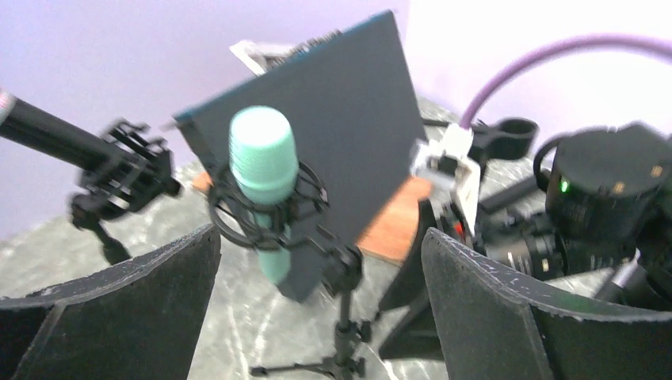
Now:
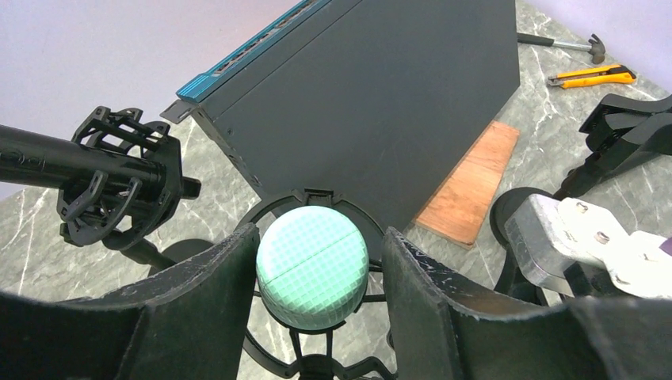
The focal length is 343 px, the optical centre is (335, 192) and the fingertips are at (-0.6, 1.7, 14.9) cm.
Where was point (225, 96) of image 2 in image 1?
[212, 116]
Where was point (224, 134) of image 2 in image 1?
[209, 142]
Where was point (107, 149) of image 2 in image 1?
[120, 149]
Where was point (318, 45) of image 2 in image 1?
[276, 92]
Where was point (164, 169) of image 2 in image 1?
[157, 169]
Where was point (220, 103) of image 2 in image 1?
[208, 121]
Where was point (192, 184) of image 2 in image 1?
[176, 184]
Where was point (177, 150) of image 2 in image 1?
[168, 160]
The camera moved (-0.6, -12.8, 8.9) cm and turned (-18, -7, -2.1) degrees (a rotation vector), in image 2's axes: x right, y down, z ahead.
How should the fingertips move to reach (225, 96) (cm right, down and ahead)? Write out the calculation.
In image 1: (212, 116)
Lens distortion: small
Without the rotation = (212, 116) rotated by (18, 7, 2.1) degrees = (250, -9)
Disparity in y = -9 - 96 = -105 px
Pixels from centre = -9 - 192 = -201 px
Depth = (focal length * move down - pixels from centre * move ahead) / disparity = (343 * (-12.8) - (-201) * 8.9) / (-105) = (-4390.4 - (-1788.9)) / (-105) = -2601.5 / (-105) = 24.8 cm
Right of the camera = (x - centre x) * depth / focal length = (225 - 335) * 24.8 / 343 = -8.0 cm
Down from the camera = (y - centre y) * depth / focal length = (96 - 192) * 24.8 / 343 = -6.9 cm
From the fingertips = (right, down, depth) - fingertips = (-8.0, -6.9, 24.8) - (-0.6, 1.7, 14.9) = (-7.4, -8.6, 9.9) cm
Would the fingertips close on that exact spot? no
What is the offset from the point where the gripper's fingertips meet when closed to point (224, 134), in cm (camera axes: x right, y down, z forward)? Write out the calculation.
In image 1: (209, 142)
Lens distortion: small
Without the rotation = (209, 142) rotated by (18, 7, 2.1) degrees = (249, 23)
Disparity in y = 23 - 134 = -111 px
Pixels from centre = 23 - 192 = -169 px
Depth = (focal length * move down - pixels from centre * move ahead) / disparity = (343 * (-12.8) - (-169) * 8.9) / (-111) = (-4390.4 - (-1504.1)) / (-111) = -2886.3 / (-111) = 26.0 cm
Right of the camera = (x - centre x) * depth / focal length = (224 - 335) * 26.0 / 343 = -8.4 cm
Down from the camera = (y - centre y) * depth / focal length = (134 - 192) * 26.0 / 343 = -4.4 cm
From the fingertips = (right, down, depth) - fingertips = (-8.4, -4.4, 26.0) - (-0.6, 1.7, 14.9) = (-7.8, -6.1, 11.1) cm
Would the fingertips close on that exact spot? no
